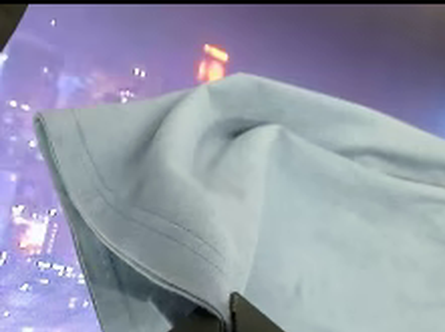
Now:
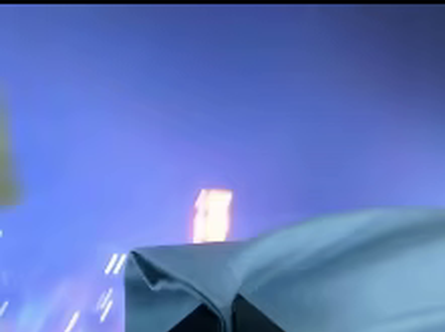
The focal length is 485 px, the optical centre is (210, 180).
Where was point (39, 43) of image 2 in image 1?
out of view
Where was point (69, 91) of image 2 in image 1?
out of view
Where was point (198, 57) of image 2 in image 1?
out of view
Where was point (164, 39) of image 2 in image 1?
out of view
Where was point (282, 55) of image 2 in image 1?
out of view
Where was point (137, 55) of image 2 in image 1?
out of view
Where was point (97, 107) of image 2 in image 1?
out of view
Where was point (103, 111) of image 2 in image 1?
out of view
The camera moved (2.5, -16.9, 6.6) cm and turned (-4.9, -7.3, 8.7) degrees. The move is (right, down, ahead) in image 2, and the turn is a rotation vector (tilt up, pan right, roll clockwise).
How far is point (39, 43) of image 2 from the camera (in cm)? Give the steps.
Match in image 1: out of view, so can't triangulate
Estimated depth: about 26.8 cm
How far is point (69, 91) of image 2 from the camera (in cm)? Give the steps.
Match in image 1: out of view, so can't triangulate
Estimated depth: about 27.4 cm
